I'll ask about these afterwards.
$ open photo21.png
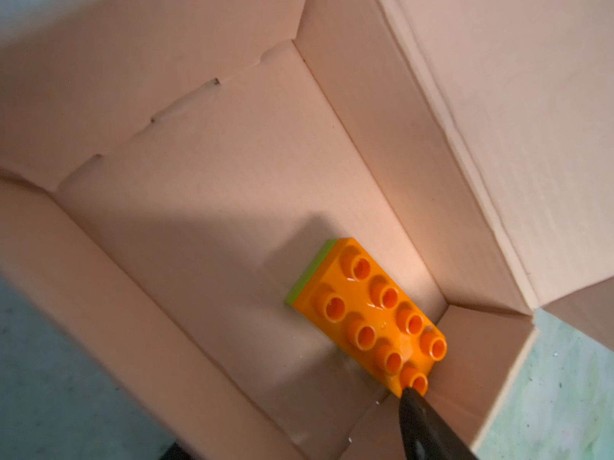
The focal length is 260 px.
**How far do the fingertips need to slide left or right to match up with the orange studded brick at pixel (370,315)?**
Close to 2.4 cm right.

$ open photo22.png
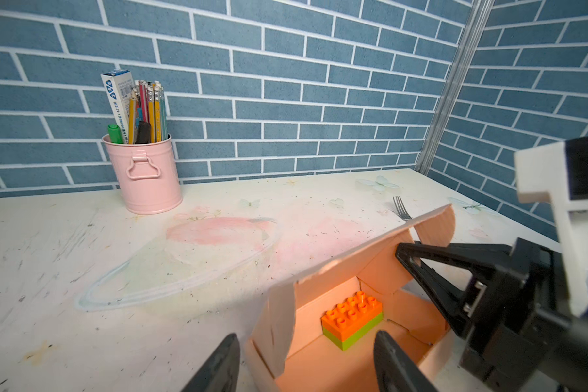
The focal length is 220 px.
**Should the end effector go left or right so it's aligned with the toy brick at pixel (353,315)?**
That's right.

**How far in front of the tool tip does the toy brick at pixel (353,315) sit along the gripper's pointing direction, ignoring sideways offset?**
The toy brick at pixel (353,315) is 10.0 cm ahead.

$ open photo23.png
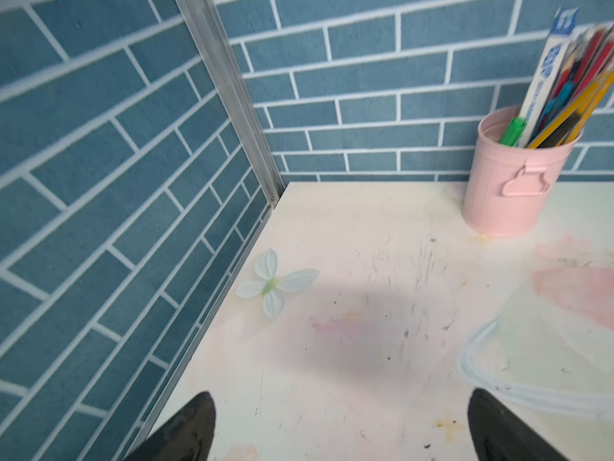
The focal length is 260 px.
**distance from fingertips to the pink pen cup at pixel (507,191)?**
Close to 30.5 cm.

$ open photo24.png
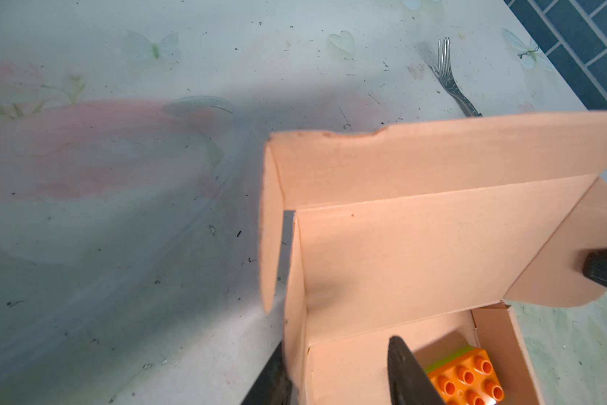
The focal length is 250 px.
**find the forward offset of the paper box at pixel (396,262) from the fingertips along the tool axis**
4.2 cm or so.

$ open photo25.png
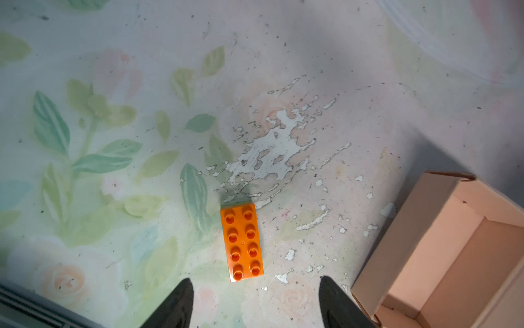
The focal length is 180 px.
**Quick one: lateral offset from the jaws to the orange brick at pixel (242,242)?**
Around 1.0 cm left.

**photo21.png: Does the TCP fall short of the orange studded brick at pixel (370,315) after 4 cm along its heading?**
no

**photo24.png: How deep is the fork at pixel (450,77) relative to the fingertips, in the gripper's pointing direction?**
31.7 cm or so.

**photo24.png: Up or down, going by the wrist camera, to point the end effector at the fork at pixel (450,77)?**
Head up to aim at the fork at pixel (450,77).

